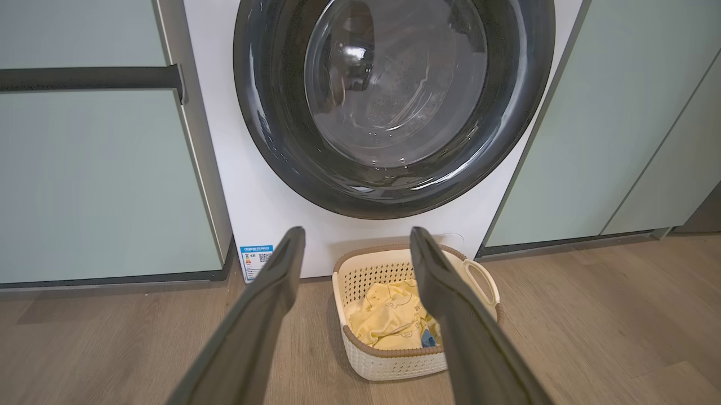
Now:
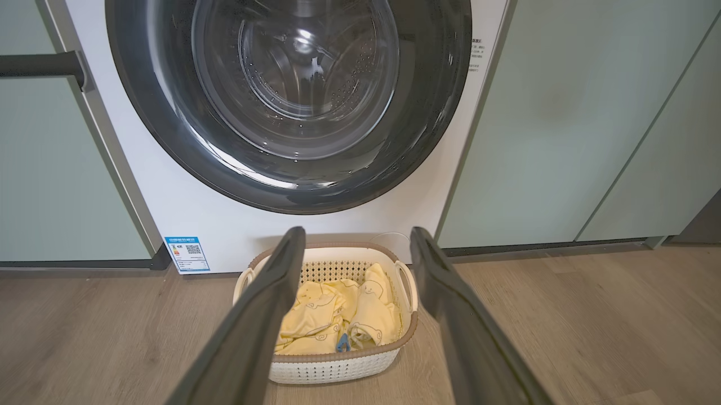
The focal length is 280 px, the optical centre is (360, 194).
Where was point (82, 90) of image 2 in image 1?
[182, 103]
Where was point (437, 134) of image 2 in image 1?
[513, 142]
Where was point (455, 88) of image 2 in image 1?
[533, 102]
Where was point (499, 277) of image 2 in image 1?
[537, 270]
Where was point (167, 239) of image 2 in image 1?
[241, 249]
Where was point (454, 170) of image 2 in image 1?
[512, 173]
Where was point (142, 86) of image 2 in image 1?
[257, 101]
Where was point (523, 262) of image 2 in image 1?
[554, 256]
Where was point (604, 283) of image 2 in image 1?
[626, 272]
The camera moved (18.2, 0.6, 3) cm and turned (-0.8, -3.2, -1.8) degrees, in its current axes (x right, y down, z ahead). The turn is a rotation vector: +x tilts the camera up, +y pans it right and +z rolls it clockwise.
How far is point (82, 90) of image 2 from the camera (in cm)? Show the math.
In image 1: (182, 103)
Lens distortion: too large to triangulate
Depth ≈ 39.1 cm
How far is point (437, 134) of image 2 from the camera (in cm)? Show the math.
In image 1: (513, 142)
Lens distortion: small
Corrected for the turn = (513, 142) rotated by (0.8, 3.2, 1.8) degrees = (536, 141)
Parallax in x = 536 - 437 = 99 px
Pixels from centre = 536 - 360 = 176 px
Depth = (focal length * move right - pixels from centre * move ahead) / parallax = (280 * 18.2 - 176 * 3) / 99 = (5096 - 528) / 99 = 4568 / 99 = 46.1 cm
